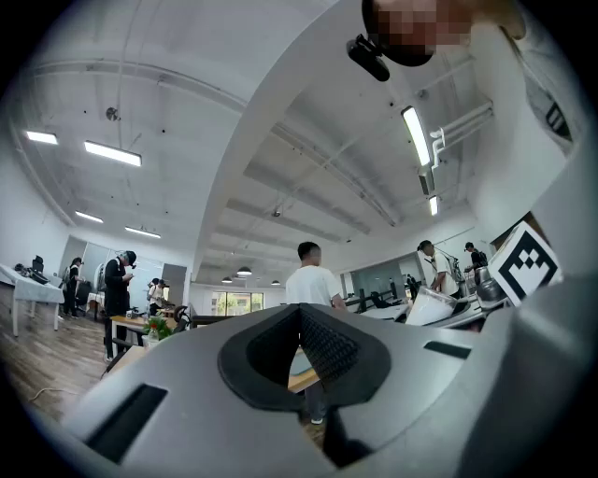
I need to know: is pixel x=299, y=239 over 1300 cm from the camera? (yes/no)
No.
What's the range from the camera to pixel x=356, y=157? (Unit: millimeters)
About 2472 mm.
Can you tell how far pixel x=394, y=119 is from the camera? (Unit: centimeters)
About 165 cm.
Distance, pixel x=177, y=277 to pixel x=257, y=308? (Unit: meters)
About 3.77 m.
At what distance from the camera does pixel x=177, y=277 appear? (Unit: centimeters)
About 420 cm.
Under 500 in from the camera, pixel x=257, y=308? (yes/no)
Yes.
